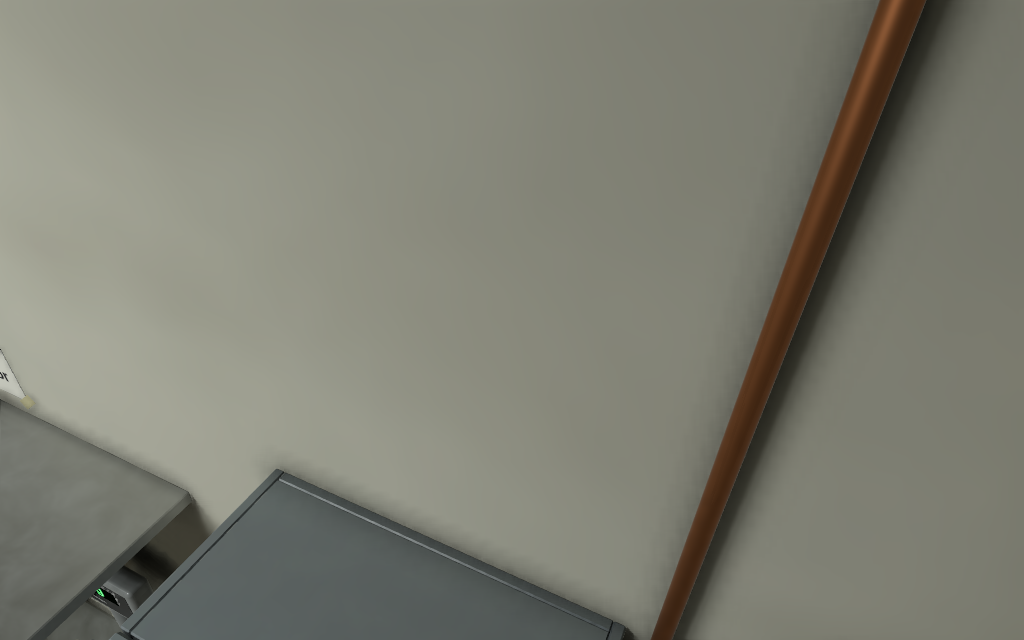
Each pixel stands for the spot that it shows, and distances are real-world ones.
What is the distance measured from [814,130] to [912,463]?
21.0 cm

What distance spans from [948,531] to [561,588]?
327mm

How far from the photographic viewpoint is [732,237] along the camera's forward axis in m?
0.358

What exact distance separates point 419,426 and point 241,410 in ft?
0.764

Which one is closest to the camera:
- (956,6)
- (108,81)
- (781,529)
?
(956,6)

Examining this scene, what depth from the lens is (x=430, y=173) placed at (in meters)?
0.421

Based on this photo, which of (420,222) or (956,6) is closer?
(956,6)

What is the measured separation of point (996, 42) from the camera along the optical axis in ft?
0.874

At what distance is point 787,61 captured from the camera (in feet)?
0.989

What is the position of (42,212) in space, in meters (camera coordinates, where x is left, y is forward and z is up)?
(0.460, 0.643, 0.105)

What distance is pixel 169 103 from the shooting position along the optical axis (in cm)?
48.7

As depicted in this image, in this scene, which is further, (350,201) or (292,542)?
(292,542)

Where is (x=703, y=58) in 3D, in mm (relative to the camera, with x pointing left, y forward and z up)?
(-92, 316, 126)

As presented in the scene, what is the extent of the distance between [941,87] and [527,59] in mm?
194

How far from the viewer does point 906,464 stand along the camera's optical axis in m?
0.387

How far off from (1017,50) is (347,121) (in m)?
0.351

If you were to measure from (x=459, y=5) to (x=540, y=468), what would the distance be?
0.343 m

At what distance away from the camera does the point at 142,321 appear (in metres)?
0.674

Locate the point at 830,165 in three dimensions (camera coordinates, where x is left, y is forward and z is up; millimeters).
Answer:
(-142, 292, 69)

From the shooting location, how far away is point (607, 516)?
0.527 metres

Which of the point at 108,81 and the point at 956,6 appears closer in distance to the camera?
the point at 956,6

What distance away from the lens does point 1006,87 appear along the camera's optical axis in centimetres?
27.3

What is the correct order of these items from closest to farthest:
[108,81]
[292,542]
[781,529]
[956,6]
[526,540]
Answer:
1. [956,6]
2. [781,529]
3. [108,81]
4. [526,540]
5. [292,542]
